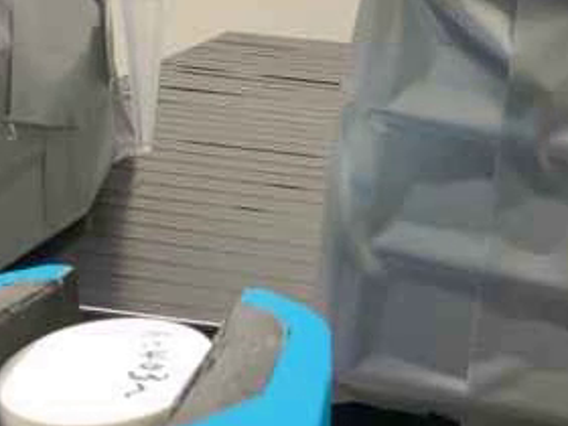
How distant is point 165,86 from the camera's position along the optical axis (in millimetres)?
579

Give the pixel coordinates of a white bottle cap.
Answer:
(102, 380)

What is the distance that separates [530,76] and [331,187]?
2.23 inches

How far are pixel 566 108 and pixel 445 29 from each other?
0.107ft

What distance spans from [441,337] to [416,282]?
0.017m

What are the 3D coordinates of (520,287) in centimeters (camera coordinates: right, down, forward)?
(5.8, 1.8, 21.4)

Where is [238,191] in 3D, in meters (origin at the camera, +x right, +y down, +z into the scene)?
(-0.020, -0.009, 0.394)

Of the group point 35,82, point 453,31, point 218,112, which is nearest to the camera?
point 453,31

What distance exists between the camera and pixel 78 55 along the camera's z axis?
0.328m

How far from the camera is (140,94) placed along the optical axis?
221mm

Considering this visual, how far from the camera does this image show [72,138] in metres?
0.333

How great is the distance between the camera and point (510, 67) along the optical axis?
0.638 feet

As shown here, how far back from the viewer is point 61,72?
1.039 ft

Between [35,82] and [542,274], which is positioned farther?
[35,82]

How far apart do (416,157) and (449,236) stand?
0.022 meters

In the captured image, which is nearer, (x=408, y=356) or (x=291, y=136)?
(x=408, y=356)

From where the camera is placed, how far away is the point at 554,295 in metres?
0.211

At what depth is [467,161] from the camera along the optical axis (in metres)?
0.206
